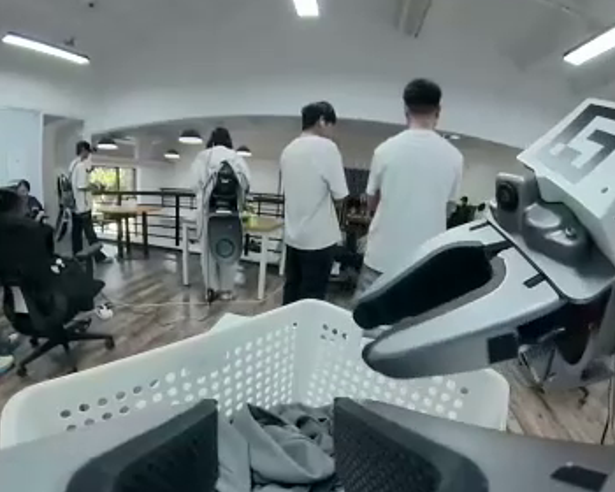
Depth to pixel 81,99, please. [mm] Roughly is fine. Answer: 3559 millimeters
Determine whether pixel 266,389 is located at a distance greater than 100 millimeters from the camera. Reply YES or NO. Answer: YES
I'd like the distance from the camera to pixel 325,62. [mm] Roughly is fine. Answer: 3365 millimeters
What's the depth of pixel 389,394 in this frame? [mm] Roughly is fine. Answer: 294 millimeters
